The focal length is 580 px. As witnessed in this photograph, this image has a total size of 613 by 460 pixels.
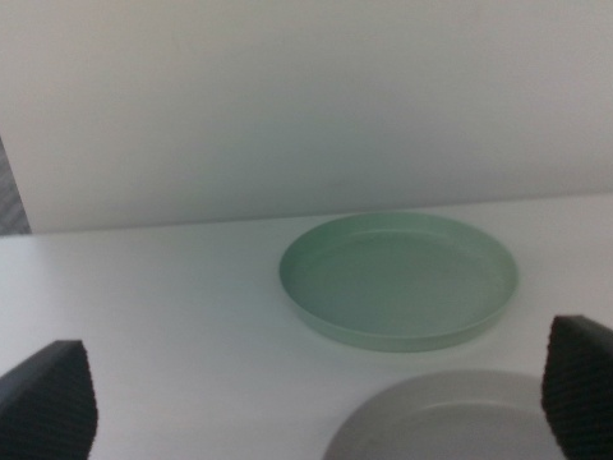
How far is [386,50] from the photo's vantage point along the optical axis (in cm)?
56.3

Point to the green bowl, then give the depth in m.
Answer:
(399, 277), 0.487 m

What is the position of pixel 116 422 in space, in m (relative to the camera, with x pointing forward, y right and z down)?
(0.353, -0.116, 0.118)

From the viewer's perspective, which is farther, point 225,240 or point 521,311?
point 225,240

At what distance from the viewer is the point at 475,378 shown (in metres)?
0.374

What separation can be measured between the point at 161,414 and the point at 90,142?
33.2 centimetres

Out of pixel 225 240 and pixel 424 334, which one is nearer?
pixel 424 334

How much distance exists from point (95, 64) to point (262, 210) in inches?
8.77

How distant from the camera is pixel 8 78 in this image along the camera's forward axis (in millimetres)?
549

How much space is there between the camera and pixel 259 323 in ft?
1.433

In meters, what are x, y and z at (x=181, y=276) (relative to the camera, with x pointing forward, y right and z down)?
(0.501, -0.108, 0.041)

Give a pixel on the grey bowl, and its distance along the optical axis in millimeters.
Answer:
(446, 422), 345 millimeters

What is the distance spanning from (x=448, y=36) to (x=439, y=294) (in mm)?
259

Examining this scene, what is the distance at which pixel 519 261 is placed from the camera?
1.661 ft

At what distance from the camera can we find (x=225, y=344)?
41.6cm

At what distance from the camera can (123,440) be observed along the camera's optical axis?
341 mm

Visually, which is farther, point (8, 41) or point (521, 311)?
point (8, 41)

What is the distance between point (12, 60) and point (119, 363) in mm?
325

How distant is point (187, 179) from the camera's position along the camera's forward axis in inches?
24.17
